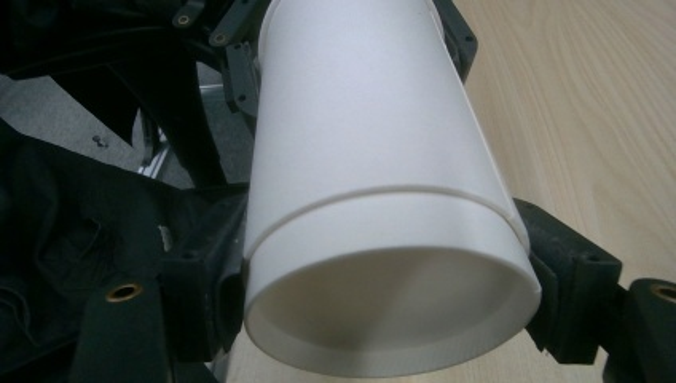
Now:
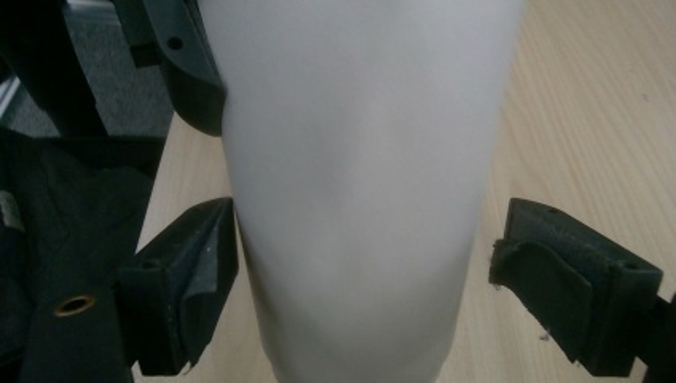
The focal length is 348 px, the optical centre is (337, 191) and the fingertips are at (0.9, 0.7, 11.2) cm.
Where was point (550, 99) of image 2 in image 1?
[637, 101]
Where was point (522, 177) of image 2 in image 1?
[606, 180]
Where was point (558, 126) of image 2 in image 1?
[649, 126]
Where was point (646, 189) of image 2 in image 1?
out of view
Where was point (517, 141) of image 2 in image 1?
[598, 145]
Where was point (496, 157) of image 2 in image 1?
[575, 162]
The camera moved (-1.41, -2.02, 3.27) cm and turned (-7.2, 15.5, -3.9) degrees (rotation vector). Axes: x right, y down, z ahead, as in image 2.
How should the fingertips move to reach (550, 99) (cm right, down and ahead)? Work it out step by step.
In image 1: (637, 101)
Lens distortion: small
Without the rotation = (637, 101) rotated by (7.2, -15.5, 3.9) degrees = (514, 87)
Parallax in x = 514 − 550 = -36 px
Pixels from centre = 514 − 337 = 177 px
Depth = (focal length × move right − pixels from centre × move ahead) / parallax = (348 × (-1.41) − 177 × 3.27) / (-36) = (-490.68 − 578.79) / (-36) = -1069.47 / (-36) = 29.7 cm
Right of the camera ≈ 18.4 cm
Down from the camera ≈ -7.9 cm
From the fingertips = (right, down, depth) − fingertips = (18.4, -7.9, 29.7) − (0.9, 0.7, 11.2) = (17.5, -8.6, 18.5) cm
Between the fingers? no
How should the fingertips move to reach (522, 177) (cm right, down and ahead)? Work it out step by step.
In image 1: (606, 180)
Lens distortion: small
Without the rotation = (606, 180) rotated by (7.2, -15.5, 3.9) degrees = (482, 153)
Parallax in x = 482 − 522 = -40 px
Pixels from centre = 482 − 337 = 145 px
Depth = (focal length × move right − pixels from centre × move ahead) / parallax = (348 × (-1.41) − 145 × 3.27) / (-40) = (-490.68 − 474.15) / (-40) = -964.83 / (-40) = 24.1 cm
Right of the camera = (x − centre x) × depth / focal length = (522 − 337) × 24.1 / 348 = 12.8 cm
Down from the camera = (y − centre y) × depth / focal length = (177 − 191) × 24.1 / 348 = -1.0 cm
From the fingertips = (right, down, depth) − fingertips = (12.8, -1.0, 24.1) − (0.9, 0.7, 11.2) = (11.9, -1.7, 12.9) cm
Between the fingers? no
